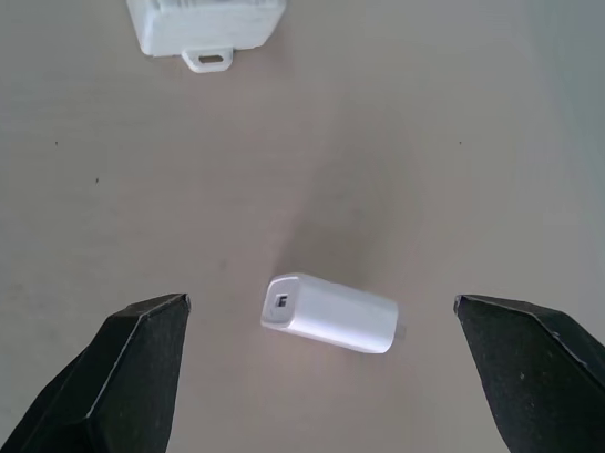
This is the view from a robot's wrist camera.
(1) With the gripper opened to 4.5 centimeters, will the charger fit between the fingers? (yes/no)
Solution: yes
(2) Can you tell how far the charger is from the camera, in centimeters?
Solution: The camera is 18.3 centimeters from the charger.
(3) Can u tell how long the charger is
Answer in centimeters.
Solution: Probably 6.1 centimeters.
